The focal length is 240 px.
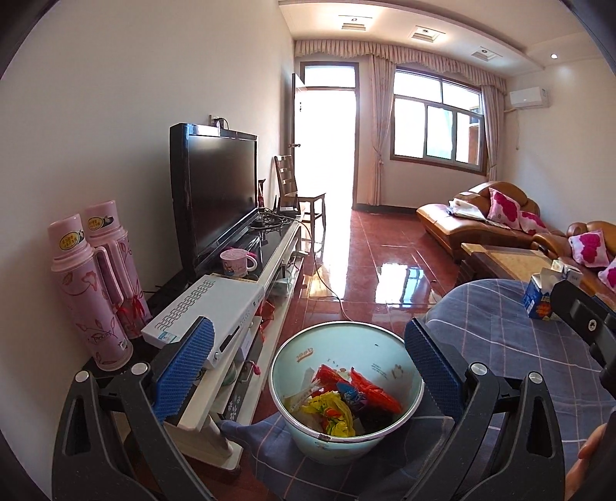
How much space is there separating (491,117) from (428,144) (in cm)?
142.2

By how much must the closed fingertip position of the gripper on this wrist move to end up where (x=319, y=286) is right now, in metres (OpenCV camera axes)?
(0.082, 0.202, 1.568)

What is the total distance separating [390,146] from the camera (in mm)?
3239

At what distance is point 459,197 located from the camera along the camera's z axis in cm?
239.4

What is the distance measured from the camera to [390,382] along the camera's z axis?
14.22 inches

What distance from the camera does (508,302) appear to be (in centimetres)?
39.7

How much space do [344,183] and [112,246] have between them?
3.537m

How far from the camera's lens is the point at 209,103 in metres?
0.968

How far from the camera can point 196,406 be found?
365 millimetres

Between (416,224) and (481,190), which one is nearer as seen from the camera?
(481,190)

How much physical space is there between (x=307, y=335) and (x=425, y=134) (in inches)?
154.21

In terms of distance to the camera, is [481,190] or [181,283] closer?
[181,283]

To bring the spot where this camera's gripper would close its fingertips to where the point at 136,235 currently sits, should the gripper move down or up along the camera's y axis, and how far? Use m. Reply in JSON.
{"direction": "up", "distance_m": 0.095}

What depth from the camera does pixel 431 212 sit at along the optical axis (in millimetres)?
2365

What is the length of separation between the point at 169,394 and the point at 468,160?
4.532m

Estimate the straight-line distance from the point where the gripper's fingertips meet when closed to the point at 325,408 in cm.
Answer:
27.1

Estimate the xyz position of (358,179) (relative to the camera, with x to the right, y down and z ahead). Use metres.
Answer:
(0.778, -1.150, 3.505)

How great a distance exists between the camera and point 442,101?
9.342 ft

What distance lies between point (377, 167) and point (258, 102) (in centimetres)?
223.6

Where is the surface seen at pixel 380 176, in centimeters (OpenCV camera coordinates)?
(110.6, -118.6, 341.8)

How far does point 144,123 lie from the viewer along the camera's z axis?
1.912 feet

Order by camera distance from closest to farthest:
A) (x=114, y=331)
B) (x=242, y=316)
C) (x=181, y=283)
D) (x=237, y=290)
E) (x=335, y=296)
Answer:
(x=114, y=331) < (x=242, y=316) < (x=237, y=290) < (x=181, y=283) < (x=335, y=296)

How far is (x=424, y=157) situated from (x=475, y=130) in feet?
4.064

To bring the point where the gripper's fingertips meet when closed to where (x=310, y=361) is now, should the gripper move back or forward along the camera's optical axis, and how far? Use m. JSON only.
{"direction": "forward", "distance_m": 0.272}

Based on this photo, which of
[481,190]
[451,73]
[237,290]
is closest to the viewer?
[237,290]

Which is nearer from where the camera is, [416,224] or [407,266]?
[407,266]

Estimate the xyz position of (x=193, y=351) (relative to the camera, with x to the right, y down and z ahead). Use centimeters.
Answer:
(-4.8, 4.1, 8.5)
